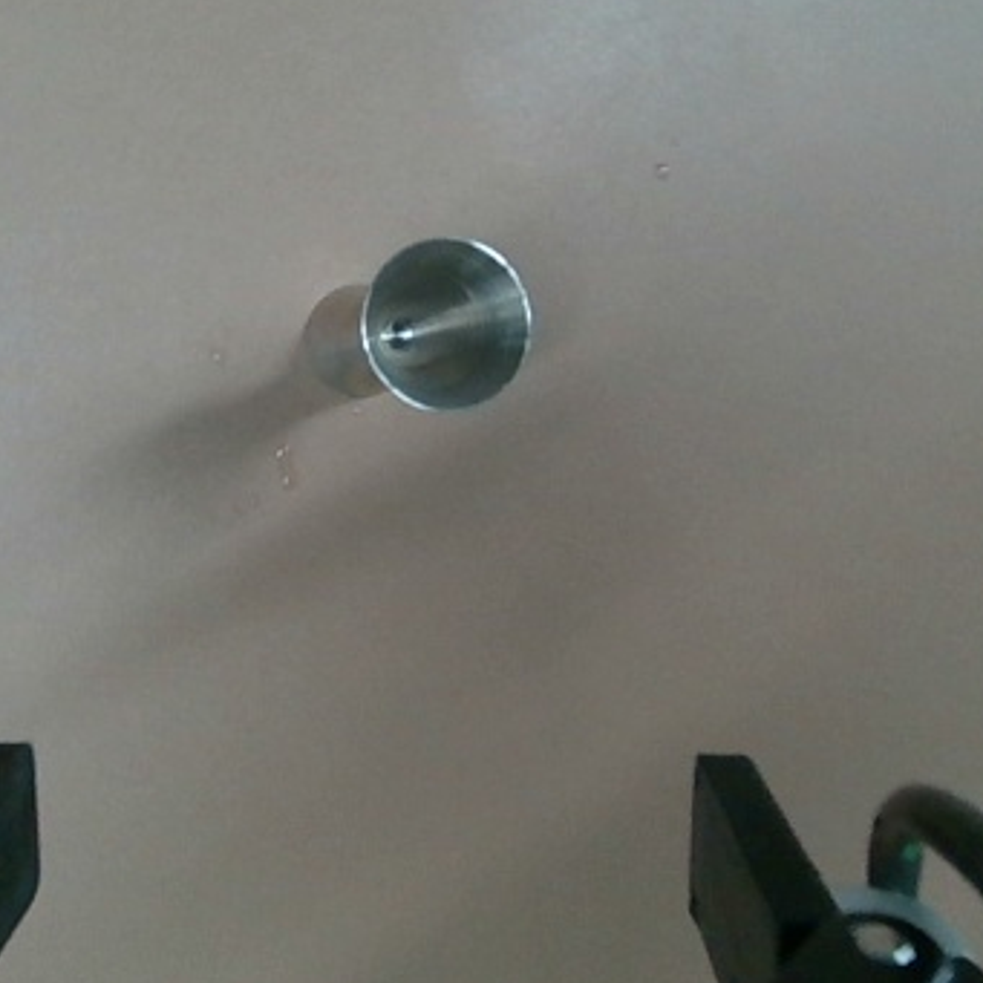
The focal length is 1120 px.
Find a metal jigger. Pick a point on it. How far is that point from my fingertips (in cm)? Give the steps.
Where the fingertips would meet: at (365, 809), depth ≈ 16.4 cm
Metal jigger: at (436, 332), depth ≈ 31.7 cm
Ahead = object depth − fingertip depth = 31.7 − 16.4 = 15.3 cm
Right of the fingertips ≈ 1.1 cm
Down from the fingertips ≈ -7.8 cm
Total distance = √(ahead² + right² + down²) = √(15.3² + 1.1² + (-7.8)²) = 17.2 cm
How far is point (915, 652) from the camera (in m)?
0.487
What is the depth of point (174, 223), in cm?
39.9
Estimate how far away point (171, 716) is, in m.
0.397
